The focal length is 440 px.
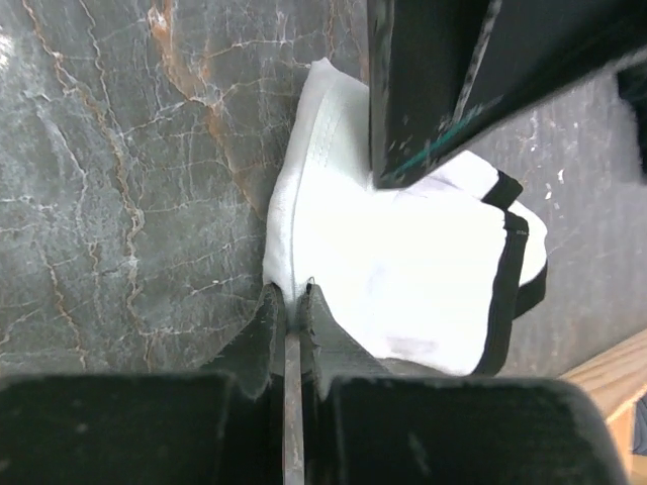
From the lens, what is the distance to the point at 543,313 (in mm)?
332

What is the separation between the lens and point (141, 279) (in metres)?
0.130

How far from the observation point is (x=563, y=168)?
336mm

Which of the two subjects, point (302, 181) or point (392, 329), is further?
point (392, 329)

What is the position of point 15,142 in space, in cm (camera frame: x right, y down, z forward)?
(-7.8, -2.5, 10.6)

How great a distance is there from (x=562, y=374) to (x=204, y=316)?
33.6cm

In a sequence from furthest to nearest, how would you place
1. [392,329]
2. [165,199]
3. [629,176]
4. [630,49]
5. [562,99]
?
[629,176], [562,99], [392,329], [165,199], [630,49]

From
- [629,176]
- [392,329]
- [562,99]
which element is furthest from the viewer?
[629,176]

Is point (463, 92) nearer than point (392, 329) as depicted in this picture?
Yes

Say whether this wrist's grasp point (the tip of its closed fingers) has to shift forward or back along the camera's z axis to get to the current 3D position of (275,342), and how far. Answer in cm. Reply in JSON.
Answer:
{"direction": "back", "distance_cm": 5.4}

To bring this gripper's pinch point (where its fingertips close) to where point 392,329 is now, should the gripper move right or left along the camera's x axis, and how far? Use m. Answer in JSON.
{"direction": "right", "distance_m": 0.037}

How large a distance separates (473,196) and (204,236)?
123 millimetres

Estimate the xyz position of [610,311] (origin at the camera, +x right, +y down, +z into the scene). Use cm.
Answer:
(27.9, 6.8, 43.9)

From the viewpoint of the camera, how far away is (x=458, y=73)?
111mm

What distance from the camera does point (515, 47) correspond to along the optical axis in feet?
0.347

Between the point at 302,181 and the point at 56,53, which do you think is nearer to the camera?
the point at 56,53

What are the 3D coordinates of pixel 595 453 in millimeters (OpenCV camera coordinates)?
(19, 15, 32)

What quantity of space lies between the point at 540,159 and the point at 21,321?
1.026ft

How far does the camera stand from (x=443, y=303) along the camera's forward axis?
0.188m

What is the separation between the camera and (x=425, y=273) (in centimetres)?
18.2

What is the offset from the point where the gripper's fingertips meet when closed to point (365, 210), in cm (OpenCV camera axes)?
(2.4, -2.9, 0.7)

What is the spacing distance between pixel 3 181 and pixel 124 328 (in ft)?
0.170

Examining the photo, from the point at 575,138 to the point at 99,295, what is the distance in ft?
1.169

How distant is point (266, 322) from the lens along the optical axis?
10.6 centimetres

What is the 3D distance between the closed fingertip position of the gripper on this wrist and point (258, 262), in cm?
2.0

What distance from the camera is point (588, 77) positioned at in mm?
108
